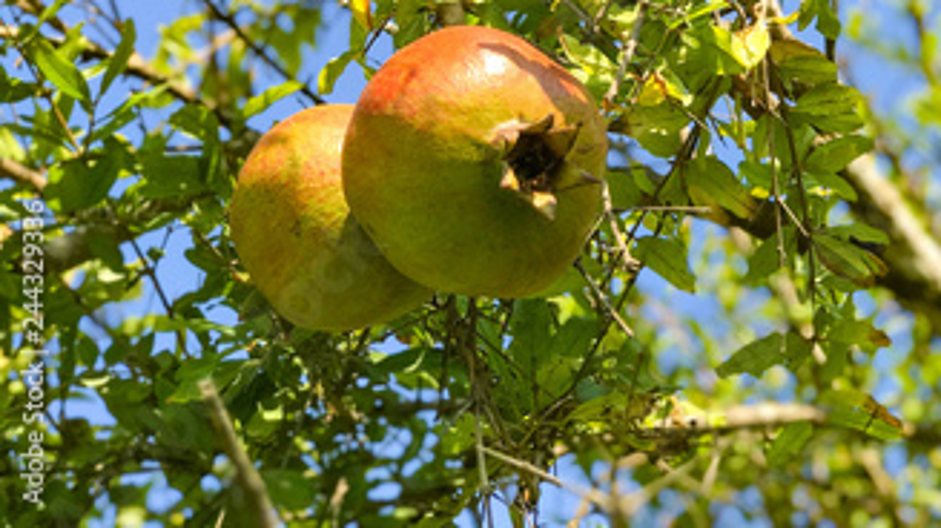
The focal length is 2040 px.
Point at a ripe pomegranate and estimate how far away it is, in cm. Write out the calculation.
Location: (477, 162)
Edges: (411, 44), (546, 288)
Size in the image = √((546 − 411)² + (288 − 44)²) = 279 px
Real size ≈ 8.8 cm
Depth = focal length × real size ÷ size in the image = 2040 × 8.8 ÷ 279 = 64.3 cm
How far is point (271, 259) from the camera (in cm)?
69.8
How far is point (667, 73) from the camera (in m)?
0.713
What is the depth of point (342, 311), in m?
0.694
